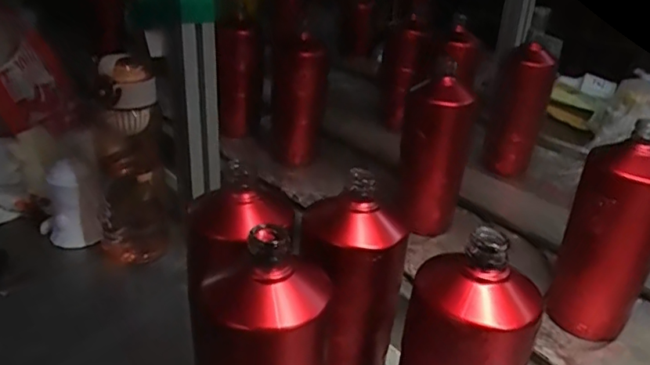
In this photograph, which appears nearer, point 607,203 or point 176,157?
point 607,203

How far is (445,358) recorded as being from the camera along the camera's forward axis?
37.4cm

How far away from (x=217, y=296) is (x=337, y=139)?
62.1cm

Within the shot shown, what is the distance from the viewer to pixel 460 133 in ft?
2.321

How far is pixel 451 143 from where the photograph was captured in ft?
2.301

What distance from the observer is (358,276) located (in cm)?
43.1

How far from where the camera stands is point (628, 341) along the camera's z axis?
1.838 feet

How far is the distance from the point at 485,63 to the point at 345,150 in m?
0.404

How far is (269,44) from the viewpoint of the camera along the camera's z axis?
102.1 cm

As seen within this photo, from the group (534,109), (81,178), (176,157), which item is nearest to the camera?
(81,178)

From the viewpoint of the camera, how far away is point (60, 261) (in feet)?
2.142

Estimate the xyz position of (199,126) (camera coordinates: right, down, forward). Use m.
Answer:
(-0.159, -0.071, 0.717)

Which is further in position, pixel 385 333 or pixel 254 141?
pixel 254 141

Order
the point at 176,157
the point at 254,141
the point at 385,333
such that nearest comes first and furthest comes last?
the point at 385,333 < the point at 176,157 < the point at 254,141

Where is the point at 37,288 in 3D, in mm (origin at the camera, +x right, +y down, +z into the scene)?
(-311, 115, 610)

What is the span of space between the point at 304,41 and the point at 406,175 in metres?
0.312

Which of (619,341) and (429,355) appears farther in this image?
(619,341)

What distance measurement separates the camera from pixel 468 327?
1.143ft

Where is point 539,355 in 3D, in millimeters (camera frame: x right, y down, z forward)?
(198, 160, 522)

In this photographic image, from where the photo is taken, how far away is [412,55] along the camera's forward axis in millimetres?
1100

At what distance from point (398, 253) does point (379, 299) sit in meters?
0.043

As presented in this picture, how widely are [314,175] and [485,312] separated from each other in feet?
1.965

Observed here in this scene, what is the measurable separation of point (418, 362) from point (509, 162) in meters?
0.599
